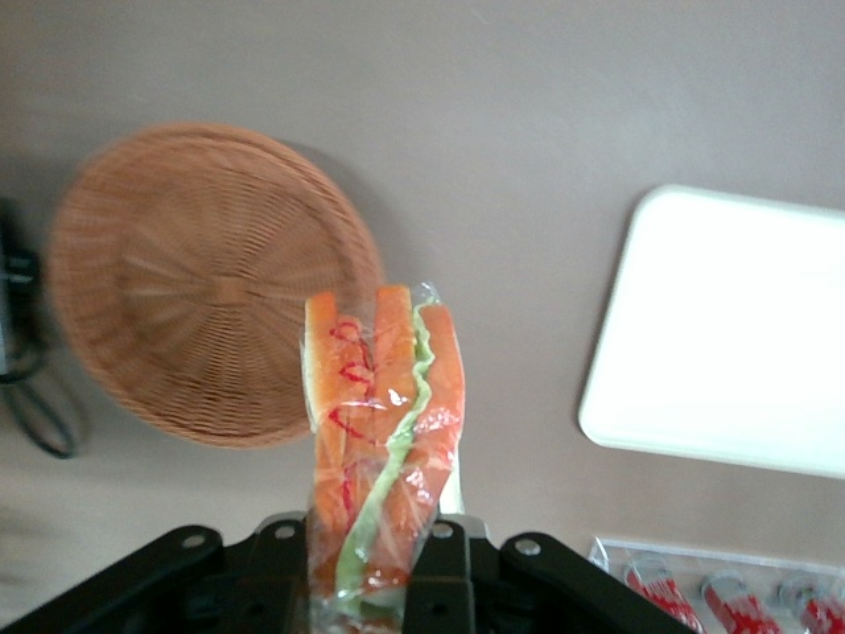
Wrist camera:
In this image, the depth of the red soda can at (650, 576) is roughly 0.584 meters.
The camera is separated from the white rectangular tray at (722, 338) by 0.512 meters.
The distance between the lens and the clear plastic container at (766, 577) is 0.603 meters.
